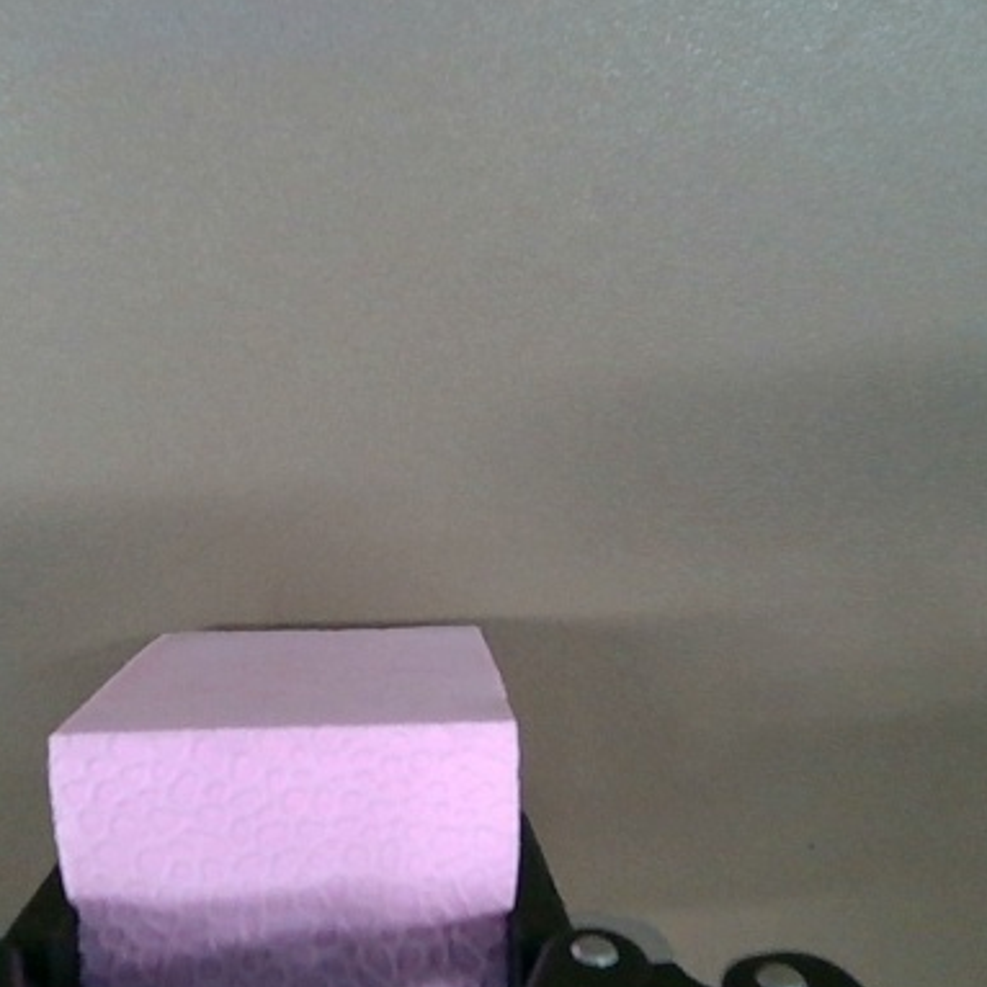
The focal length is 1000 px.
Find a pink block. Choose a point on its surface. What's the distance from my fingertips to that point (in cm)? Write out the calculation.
Where the fingertips would meet: at (309, 851), depth ≈ 16.4 cm
Pink block: at (284, 805), depth ≈ 12.2 cm
Ahead = object depth − fingertip depth = 12.2 − 16.4 = -4.2 cm
Right of the fingertips ≈ 0.0 cm
Down from the fingertips ≈ -2.1 cm
Straight-line distance = √(ahead² + right² + down²) = √((-4.2)² + 0.0² + (-2.1)²) = 4.7 cm
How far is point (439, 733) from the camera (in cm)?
12.2
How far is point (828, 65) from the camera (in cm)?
17.0
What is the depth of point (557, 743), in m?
0.194
